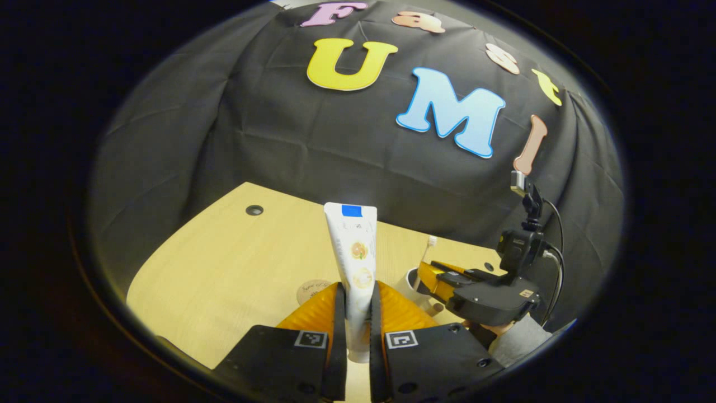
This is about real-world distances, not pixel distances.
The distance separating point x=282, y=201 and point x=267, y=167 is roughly 0.24 meters.
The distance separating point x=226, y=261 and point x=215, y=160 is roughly 0.77 meters.
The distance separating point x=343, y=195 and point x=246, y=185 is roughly 0.43 meters.
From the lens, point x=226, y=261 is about 0.32 meters away.
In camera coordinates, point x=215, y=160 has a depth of 0.73 meters.
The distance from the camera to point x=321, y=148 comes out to 0.66 meters.
